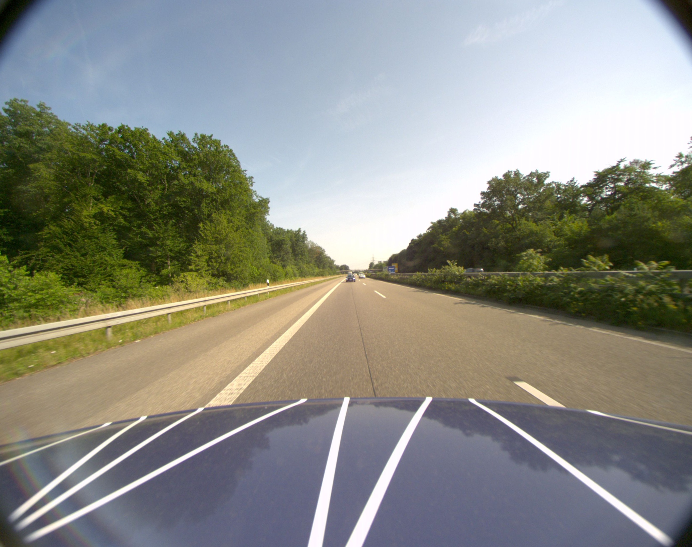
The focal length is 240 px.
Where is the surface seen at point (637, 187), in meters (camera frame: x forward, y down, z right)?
(51.87, -18.97, 61.86)

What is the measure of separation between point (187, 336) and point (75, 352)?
227 cm

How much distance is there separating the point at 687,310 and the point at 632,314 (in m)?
0.83

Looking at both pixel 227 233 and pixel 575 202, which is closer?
pixel 227 233

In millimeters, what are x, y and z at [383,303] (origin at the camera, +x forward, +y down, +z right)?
(13138, 1465, 1952)

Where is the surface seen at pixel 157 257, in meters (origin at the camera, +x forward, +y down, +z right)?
(34.85, -2.66, -27.21)

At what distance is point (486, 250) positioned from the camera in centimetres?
5592

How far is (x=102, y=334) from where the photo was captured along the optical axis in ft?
18.7

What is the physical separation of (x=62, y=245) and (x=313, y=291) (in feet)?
96.9

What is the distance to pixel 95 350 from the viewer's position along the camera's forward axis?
545 centimetres

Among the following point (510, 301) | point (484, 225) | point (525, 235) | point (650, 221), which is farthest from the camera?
point (484, 225)

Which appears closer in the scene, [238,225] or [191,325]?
[191,325]

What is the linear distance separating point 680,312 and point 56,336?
1320cm

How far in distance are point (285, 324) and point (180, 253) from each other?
37.3 meters

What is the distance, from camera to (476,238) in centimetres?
5640

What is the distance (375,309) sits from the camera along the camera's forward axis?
10882 millimetres

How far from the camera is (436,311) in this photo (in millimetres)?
9918

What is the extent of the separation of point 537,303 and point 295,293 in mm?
17128

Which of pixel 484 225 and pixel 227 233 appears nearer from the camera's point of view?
pixel 227 233

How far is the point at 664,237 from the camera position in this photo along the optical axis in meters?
24.4

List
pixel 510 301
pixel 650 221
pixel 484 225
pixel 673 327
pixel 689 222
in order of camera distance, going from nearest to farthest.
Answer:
pixel 673 327
pixel 510 301
pixel 689 222
pixel 650 221
pixel 484 225

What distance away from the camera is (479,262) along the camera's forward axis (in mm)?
68423

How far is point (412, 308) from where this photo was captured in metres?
11.0
